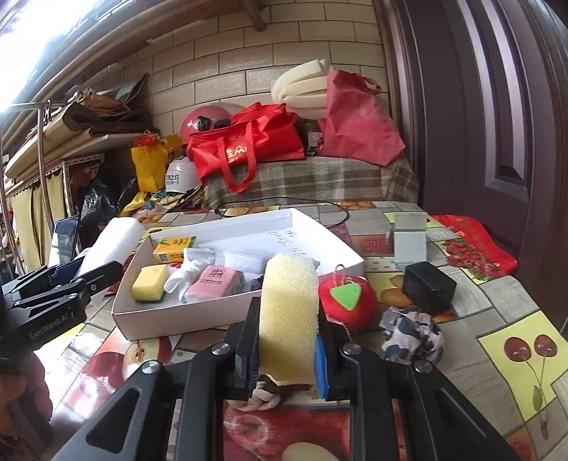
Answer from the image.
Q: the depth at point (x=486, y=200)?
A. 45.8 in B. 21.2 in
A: B
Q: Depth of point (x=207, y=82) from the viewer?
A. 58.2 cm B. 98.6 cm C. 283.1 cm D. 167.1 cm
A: B
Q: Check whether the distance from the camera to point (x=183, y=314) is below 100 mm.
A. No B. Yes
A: A
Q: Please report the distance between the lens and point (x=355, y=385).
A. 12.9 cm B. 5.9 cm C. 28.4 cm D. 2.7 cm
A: B
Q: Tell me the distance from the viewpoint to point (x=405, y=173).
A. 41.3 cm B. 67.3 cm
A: B
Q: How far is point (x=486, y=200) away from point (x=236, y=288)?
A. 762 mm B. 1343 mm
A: A
